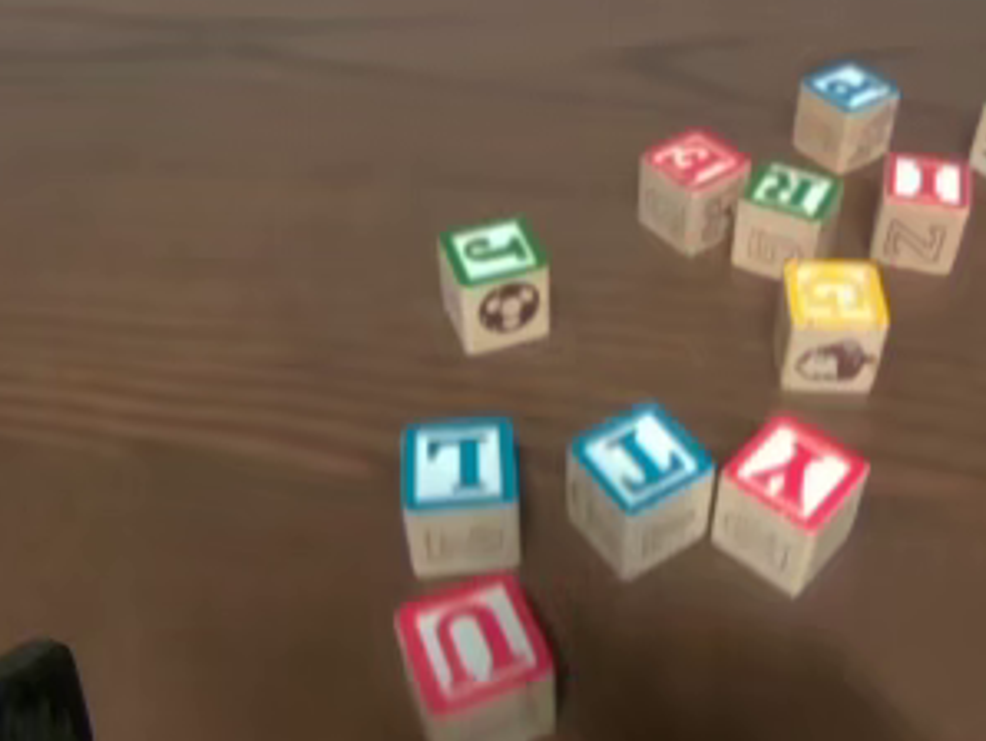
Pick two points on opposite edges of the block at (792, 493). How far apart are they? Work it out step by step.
Real size: about 4.2 cm
Endpoints: (746, 563), (830, 436)
Apparent size = sqrt((830 - 746)^2 + (563 - 436)^2) = 152 px
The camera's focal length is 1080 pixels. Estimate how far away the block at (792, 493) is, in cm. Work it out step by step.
Depth = focal length * real size / apparent size = 1080 * 4.2 / 152 = 29.8 cm
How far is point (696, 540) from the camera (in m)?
0.31
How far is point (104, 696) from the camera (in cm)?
27.3
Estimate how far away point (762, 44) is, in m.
0.51
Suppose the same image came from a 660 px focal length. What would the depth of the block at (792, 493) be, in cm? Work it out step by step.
Depth = focal length * real size / apparent size = 660 * 4.2 / 152 = 18.2 cm
